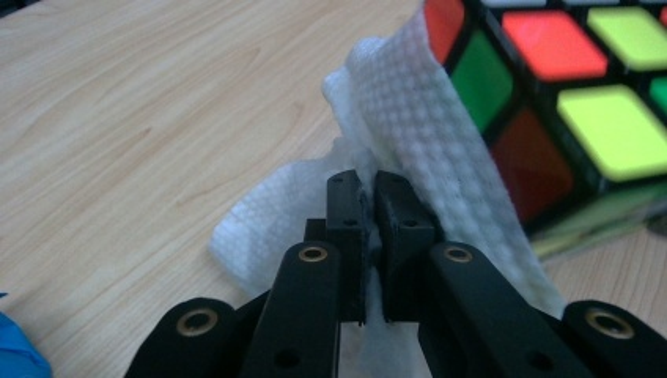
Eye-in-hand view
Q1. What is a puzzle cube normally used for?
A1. It is twisted and turned as a puzzle to match the colours on each side.

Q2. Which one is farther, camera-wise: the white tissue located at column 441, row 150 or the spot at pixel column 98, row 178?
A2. The spot at pixel column 98, row 178.

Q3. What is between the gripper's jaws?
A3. A white tissue or wipe

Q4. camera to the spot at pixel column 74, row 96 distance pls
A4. 22.6 centimeters.

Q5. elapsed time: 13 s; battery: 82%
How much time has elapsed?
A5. 13 seconds have elapsed.

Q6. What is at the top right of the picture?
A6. A colourful puzzle cube

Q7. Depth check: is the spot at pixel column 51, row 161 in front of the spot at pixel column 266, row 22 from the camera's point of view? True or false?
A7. True.

